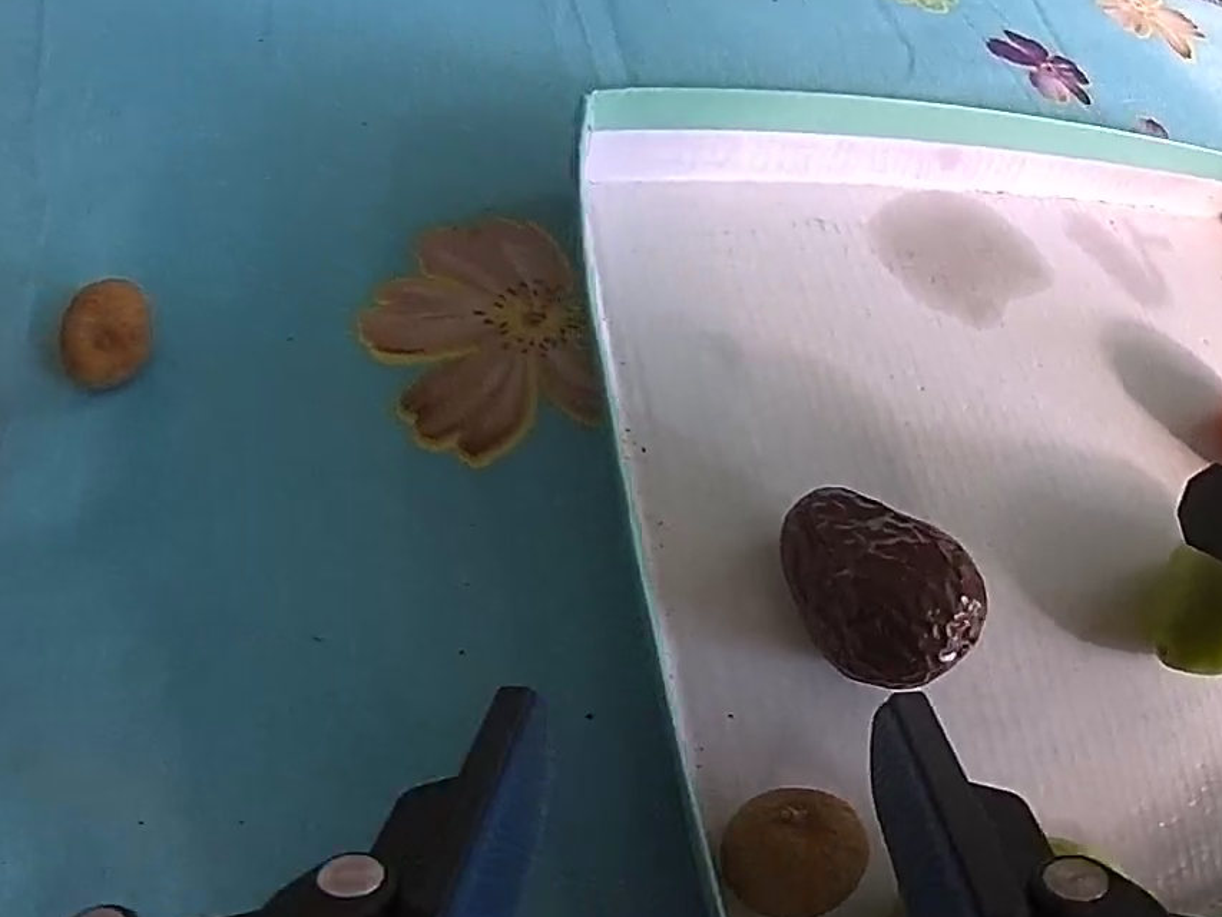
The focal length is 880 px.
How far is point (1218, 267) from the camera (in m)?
0.284
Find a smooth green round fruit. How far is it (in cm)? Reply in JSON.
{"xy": [1216, 622], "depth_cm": 18.0}
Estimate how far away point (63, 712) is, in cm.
14.3
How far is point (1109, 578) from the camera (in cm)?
20.9
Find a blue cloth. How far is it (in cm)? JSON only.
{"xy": [151, 648], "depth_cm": 15.4}
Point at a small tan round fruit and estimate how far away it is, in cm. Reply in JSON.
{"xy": [111, 318], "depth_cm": 16.9}
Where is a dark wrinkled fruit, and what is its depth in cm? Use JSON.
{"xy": [890, 596], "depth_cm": 16.2}
